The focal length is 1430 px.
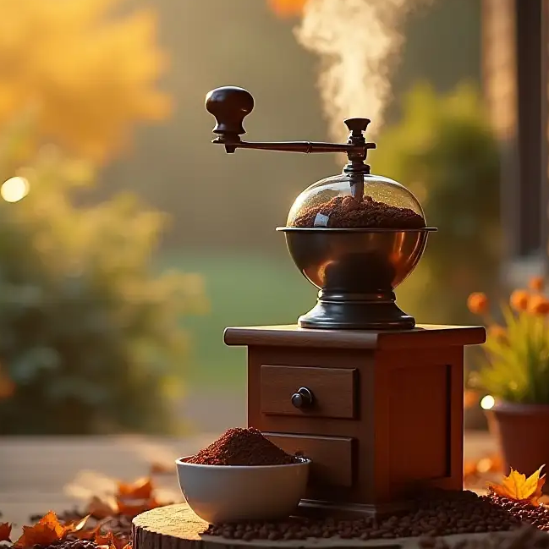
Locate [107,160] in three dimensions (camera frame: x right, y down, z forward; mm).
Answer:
(-2065, -1415, 17691)

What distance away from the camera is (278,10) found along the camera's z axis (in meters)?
10.5

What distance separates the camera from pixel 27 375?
7.63 metres

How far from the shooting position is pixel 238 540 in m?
2.79

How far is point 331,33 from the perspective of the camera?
12.6ft

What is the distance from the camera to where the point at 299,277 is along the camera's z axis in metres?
20.5

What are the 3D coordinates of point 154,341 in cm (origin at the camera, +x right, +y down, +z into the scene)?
(-69, 39, 824)

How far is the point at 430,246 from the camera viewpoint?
28.9 ft

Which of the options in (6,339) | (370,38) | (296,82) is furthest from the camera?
(296,82)

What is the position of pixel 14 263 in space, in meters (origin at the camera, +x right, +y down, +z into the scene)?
(-1.45, -0.06, 7.99)

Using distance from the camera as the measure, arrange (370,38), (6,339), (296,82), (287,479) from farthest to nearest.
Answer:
(296,82) > (6,339) > (370,38) > (287,479)

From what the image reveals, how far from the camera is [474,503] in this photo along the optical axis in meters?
3.09

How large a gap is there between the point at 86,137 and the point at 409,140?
23.9ft

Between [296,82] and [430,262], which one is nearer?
[430,262]

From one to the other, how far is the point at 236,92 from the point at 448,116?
5806mm

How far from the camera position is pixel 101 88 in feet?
48.7

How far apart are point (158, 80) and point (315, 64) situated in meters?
3.48

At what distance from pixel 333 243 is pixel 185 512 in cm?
67

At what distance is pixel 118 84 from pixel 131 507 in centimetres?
1154

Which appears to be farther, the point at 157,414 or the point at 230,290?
the point at 230,290

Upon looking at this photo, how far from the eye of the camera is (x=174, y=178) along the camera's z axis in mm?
19954

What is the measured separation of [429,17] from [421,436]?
44.0 feet

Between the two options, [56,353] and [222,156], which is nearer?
[56,353]
